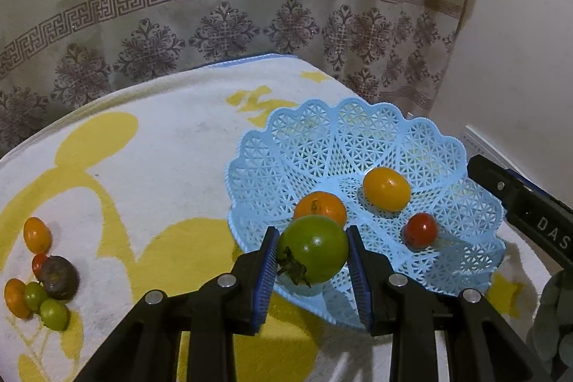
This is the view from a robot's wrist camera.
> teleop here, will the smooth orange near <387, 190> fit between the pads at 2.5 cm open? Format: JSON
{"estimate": false}
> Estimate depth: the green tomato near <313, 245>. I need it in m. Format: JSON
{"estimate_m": 0.100}
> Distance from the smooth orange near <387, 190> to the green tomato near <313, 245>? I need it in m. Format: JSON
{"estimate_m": 0.113}
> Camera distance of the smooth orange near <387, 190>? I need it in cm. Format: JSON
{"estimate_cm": 19.5}
